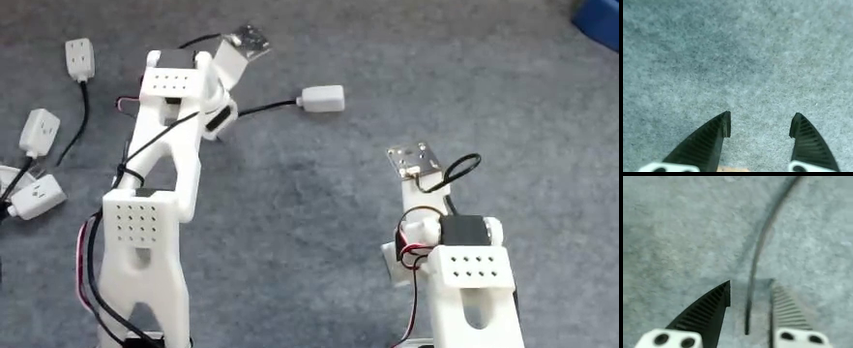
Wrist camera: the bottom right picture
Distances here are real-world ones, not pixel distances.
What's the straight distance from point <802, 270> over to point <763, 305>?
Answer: 3.8 cm
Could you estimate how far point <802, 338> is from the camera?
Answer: 7.2 cm
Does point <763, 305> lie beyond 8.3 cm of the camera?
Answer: yes
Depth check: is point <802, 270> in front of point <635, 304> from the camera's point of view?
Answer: yes
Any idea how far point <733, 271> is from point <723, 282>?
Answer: 1.2 cm
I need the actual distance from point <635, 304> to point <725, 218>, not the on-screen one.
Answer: 10.4 cm
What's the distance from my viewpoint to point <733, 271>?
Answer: 11.6 cm
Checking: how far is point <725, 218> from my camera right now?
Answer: 10.6 cm
